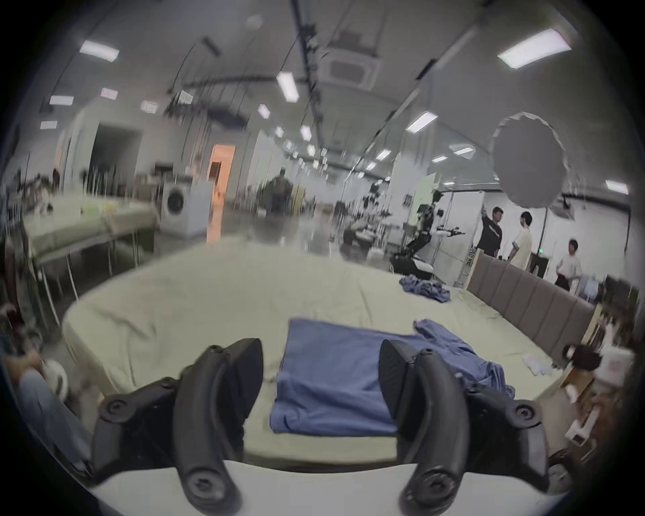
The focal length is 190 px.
Which is farther away in this picture, the surface at x=312, y=399 or the surface at x=392, y=119?
surface at x=392, y=119

What's the range from the camera to the surface at x=207, y=216? Measure in feet. Digits only.
8.7

From this vantage point, how far off is the surface at x=229, y=224? Measure in feet. Digits only.
12.4

How far back from the lens is the surface at x=389, y=337? Measure in feet. Digits only.
1.8

The surface at x=471, y=331 is how far from the camera? Measure in feet. Digits only.
2.2

What's the depth to the surface at x=200, y=230? Measure in feet. Digits only.
8.4

Not the pixel distance, the real one: how far is the surface at x=200, y=230 from the surface at x=471, y=331? Measure in feet. Digits only.
10.8

